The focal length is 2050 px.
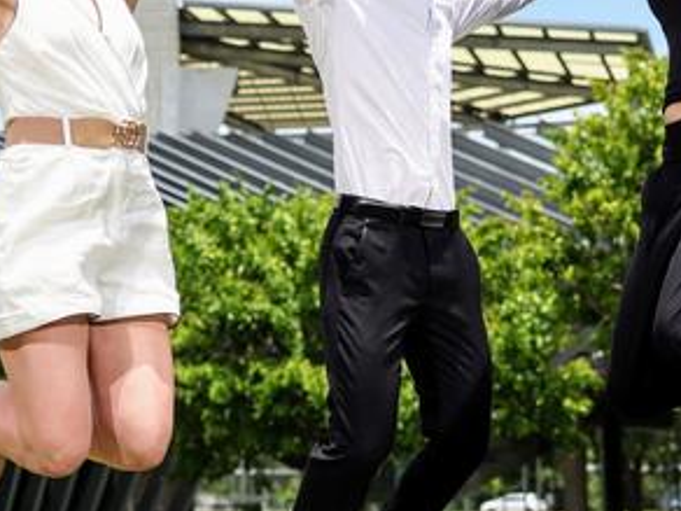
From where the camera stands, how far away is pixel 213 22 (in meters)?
49.7

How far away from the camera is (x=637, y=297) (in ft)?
17.9

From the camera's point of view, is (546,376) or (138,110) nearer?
(138,110)

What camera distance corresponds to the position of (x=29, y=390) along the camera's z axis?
5.40 meters

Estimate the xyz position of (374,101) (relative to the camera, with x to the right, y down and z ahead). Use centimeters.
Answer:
(9, -43, 572)

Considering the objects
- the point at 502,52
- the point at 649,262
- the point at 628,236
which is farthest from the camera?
the point at 502,52

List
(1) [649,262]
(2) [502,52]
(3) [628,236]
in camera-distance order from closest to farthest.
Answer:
(1) [649,262]
(3) [628,236]
(2) [502,52]

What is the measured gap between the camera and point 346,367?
5.64m

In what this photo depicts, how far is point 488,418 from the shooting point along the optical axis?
5.89 meters

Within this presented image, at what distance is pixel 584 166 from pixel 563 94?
80.5 ft

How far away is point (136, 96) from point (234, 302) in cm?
2121

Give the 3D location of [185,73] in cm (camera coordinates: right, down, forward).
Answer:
(-385, -452, 5092)

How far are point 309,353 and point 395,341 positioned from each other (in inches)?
854

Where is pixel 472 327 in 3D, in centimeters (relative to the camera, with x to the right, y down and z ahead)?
(37, 20, 574)

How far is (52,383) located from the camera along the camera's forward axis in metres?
5.39

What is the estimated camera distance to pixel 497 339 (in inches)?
1061

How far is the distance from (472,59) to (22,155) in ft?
145

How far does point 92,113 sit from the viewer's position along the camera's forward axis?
18.2 feet

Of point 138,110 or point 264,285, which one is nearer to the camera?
point 138,110

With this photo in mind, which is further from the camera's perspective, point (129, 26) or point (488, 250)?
point (488, 250)

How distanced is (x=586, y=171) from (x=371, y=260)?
21926 mm

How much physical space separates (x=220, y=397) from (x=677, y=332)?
21.2 meters

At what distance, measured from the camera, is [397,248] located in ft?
18.5
